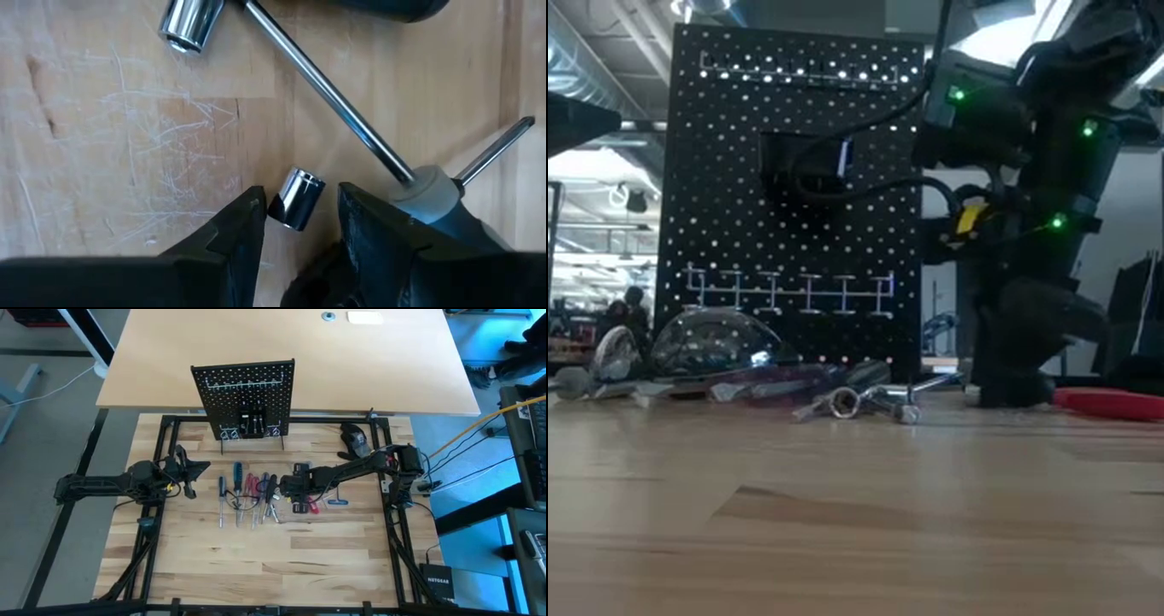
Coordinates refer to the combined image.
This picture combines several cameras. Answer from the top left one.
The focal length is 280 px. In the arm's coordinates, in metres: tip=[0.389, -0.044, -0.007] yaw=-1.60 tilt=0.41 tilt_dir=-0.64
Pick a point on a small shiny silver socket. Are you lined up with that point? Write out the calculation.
Small shiny silver socket: at (297, 198)
Going straight down, the gripper lands at: (297, 200)
Gap right in the picture ≈ -0.001 m
Gap up in the picture ≈ 0.002 m
Picture right, in the arm's axes = (cos(yaw), sin(yaw)) = (cos(-1.60), sin(-1.60)) = (-0.029, -1.000)
Picture up, in the arm's axes = (-sin(yaw), cos(yaw)) = (1.000, -0.029)
Move = gap right × picture right + gap up × picture up = -0.001 × (-0.029, -1.000) + 0.002 × (1.000, -0.029) = (0.002, 0.001) m
Target = tip + move = (0.389, -0.044) + (0.002, 0.001) = (0.391, -0.043) m
Distance to move = √(0.002² + 0.001²) = 0.002 m
Lined up (within 0.02 m)? 0.002 < 0.02, so yes
